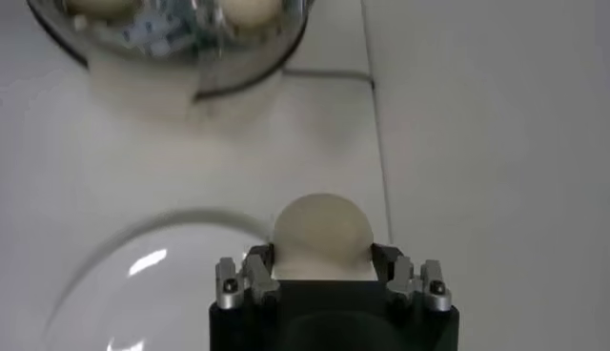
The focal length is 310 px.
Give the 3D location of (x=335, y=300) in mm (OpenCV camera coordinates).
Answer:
(13, 59, 149)

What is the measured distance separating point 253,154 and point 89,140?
21.3 centimetres

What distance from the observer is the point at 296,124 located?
1.623 ft

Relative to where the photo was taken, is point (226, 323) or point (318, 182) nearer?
point (226, 323)

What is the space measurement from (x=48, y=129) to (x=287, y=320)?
43.0 centimetres

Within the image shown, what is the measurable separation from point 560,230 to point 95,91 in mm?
549

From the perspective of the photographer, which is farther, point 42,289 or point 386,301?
point 42,289

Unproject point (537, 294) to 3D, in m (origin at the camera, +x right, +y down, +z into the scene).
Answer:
(0.203, 0.104, 0.274)

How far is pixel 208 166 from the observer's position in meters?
0.441

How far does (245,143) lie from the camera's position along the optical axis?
46.4 cm

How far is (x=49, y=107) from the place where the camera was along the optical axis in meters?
0.400

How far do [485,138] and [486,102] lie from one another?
0.039 metres

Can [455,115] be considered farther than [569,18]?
Yes

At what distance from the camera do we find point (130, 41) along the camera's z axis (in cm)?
31.1

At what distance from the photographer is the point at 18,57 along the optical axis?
0.403 m

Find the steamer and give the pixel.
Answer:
[237, 65]

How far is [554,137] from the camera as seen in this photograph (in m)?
0.262

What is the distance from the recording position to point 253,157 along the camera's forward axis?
0.463 meters
